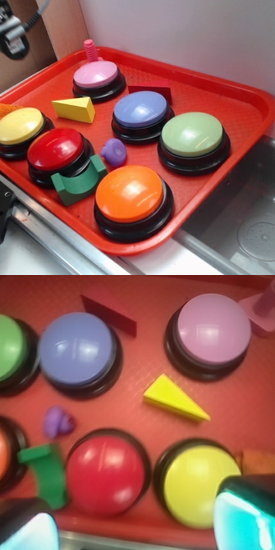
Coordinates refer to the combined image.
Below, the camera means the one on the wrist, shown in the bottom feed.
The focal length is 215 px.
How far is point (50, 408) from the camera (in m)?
0.207
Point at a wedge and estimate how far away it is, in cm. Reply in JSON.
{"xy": [174, 398], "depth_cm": 19.8}
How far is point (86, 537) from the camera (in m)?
0.212
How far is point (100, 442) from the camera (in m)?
0.191
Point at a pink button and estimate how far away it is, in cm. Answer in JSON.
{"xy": [213, 328], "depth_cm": 19.6}
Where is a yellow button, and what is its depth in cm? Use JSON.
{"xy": [200, 486], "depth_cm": 18.3}
